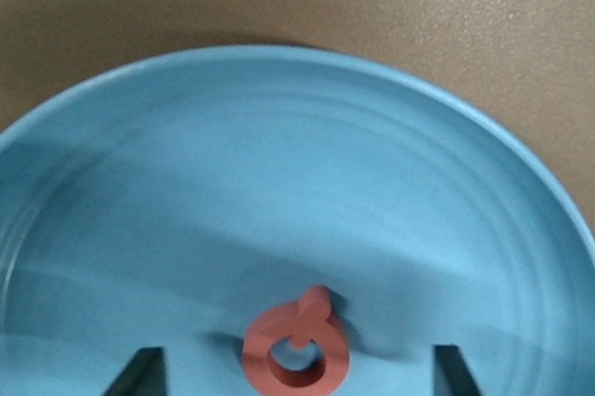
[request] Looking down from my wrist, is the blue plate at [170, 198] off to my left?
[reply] Yep
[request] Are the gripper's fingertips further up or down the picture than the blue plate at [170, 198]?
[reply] Down
